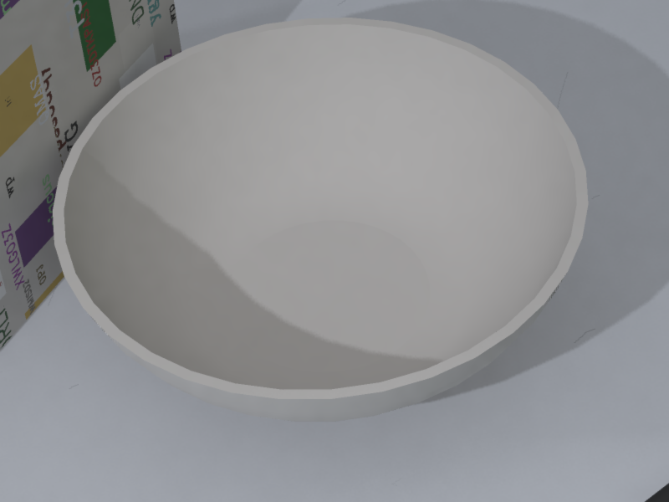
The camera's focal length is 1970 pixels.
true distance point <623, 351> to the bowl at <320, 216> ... 9.8cm.
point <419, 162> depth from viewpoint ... 57.4cm.
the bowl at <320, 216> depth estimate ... 57.5cm.
